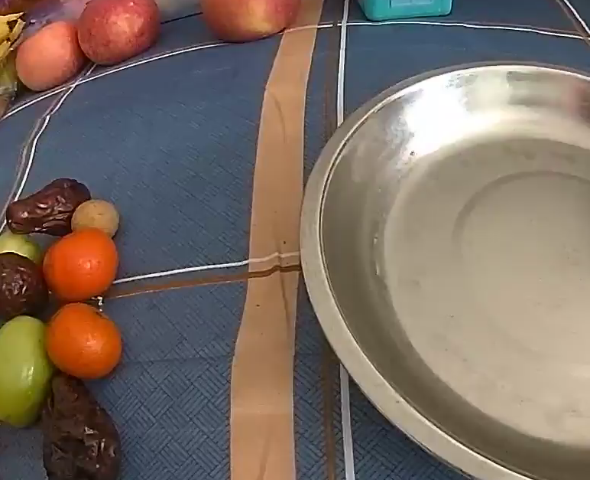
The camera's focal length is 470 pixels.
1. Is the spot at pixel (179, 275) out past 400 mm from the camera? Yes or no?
No.
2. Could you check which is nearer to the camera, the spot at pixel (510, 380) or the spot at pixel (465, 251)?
The spot at pixel (510, 380).
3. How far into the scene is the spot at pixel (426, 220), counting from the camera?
213 mm.
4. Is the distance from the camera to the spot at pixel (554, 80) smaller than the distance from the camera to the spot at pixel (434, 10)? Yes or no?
Yes.
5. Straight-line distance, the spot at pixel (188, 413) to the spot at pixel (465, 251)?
137 mm.
